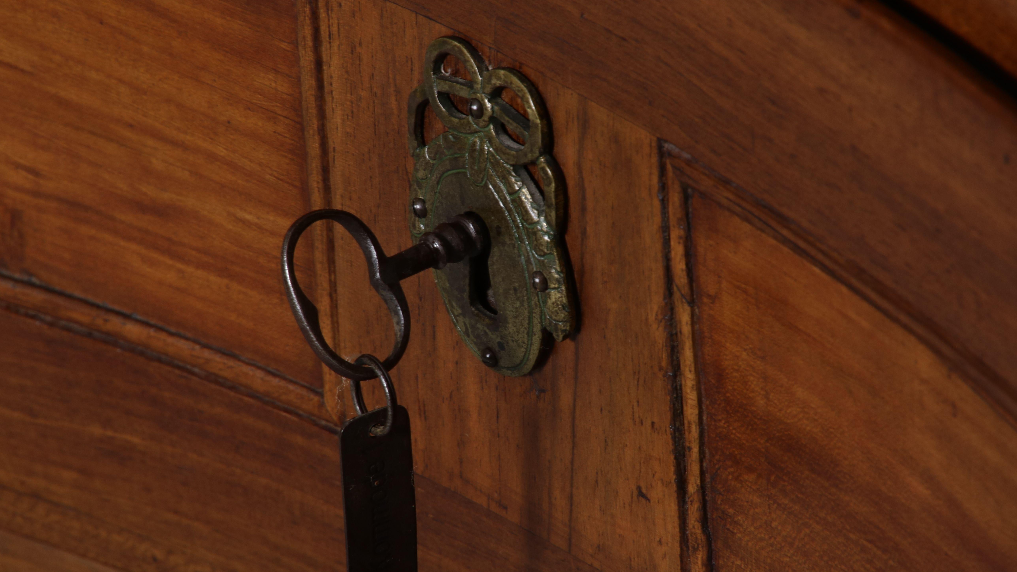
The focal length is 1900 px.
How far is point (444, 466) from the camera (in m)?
0.391
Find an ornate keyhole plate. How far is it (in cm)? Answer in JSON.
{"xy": [501, 199], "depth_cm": 34.6}
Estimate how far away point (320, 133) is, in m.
0.377
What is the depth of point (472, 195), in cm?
35.1
